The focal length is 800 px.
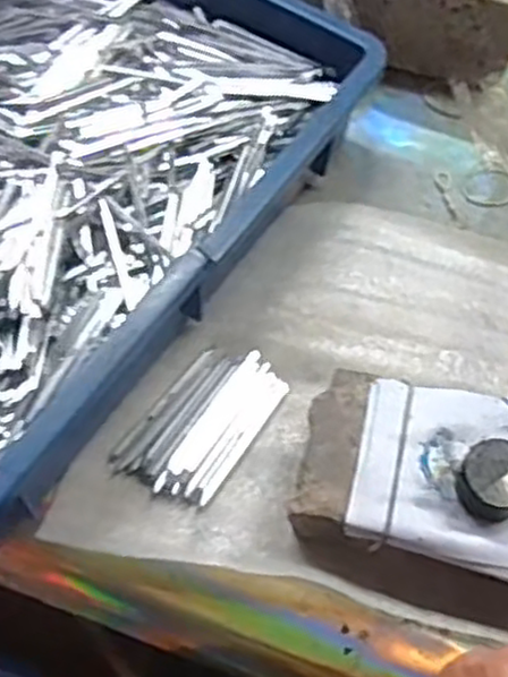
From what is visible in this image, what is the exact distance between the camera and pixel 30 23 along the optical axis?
572 millimetres

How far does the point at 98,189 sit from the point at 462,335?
0.235 metres

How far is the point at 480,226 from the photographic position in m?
0.550

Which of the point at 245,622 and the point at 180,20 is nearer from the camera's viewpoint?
the point at 245,622

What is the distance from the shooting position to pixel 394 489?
405 mm

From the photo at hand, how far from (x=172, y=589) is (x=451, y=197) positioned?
12.79 inches

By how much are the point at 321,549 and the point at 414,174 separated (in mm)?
283

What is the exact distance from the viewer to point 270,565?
416mm

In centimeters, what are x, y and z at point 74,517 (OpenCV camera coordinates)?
(-9.2, 9.4, 42.9)

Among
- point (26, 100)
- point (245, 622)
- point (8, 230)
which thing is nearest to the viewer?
point (245, 622)

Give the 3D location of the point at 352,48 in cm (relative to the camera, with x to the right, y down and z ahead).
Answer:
(6.6, -19.0, 53.7)

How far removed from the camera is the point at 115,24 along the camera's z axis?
56.9cm

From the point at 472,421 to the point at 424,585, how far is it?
93mm

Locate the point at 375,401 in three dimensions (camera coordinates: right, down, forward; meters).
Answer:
(0.067, 0.035, 0.431)

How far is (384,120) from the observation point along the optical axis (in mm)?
597

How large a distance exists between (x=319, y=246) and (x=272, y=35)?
159mm

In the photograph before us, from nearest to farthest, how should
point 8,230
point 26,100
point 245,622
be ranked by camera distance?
point 245,622 < point 8,230 < point 26,100

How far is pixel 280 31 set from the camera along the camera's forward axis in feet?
1.844

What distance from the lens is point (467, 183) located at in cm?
56.9

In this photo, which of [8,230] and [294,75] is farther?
[294,75]

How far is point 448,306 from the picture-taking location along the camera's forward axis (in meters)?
0.501

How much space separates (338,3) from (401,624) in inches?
16.16

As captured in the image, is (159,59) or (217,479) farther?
(159,59)
